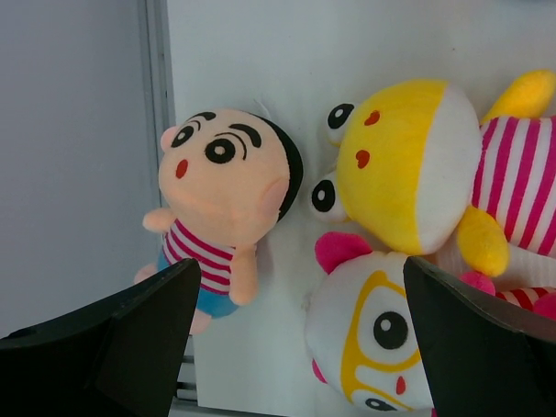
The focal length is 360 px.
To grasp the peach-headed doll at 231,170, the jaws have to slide left.
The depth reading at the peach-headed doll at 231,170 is 246 mm.
